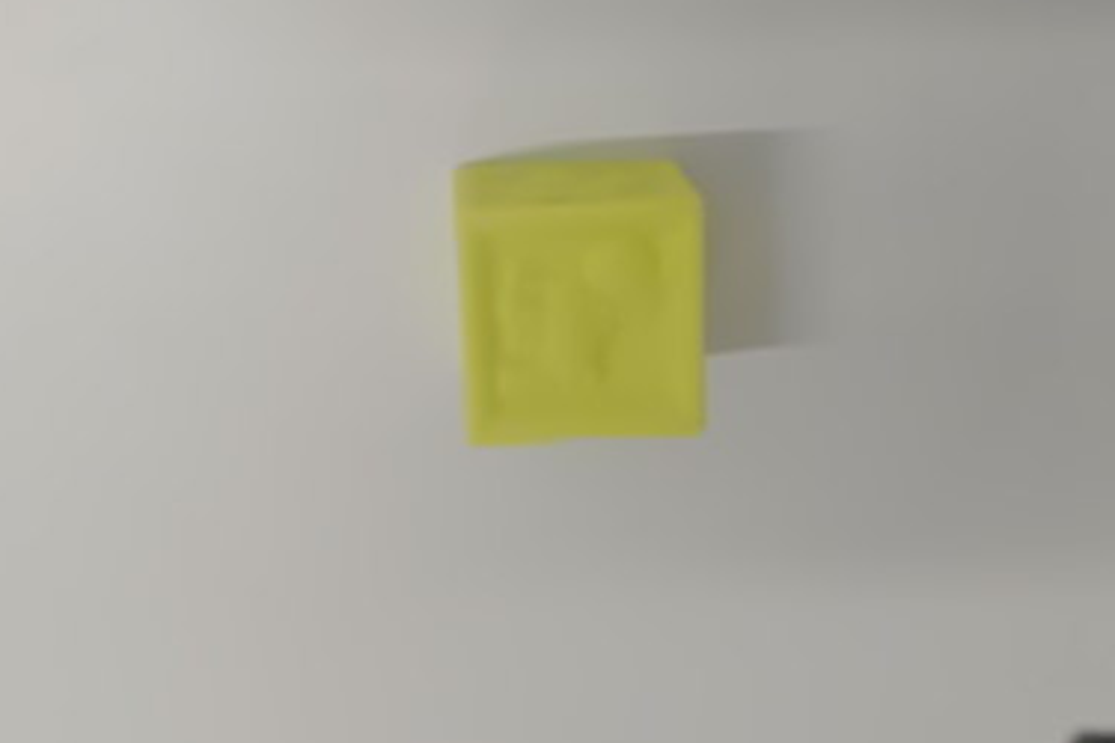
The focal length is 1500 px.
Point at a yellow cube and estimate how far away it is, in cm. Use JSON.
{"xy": [581, 254], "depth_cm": 32.6}
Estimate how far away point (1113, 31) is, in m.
0.36
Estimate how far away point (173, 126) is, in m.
0.37
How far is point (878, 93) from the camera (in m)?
0.36
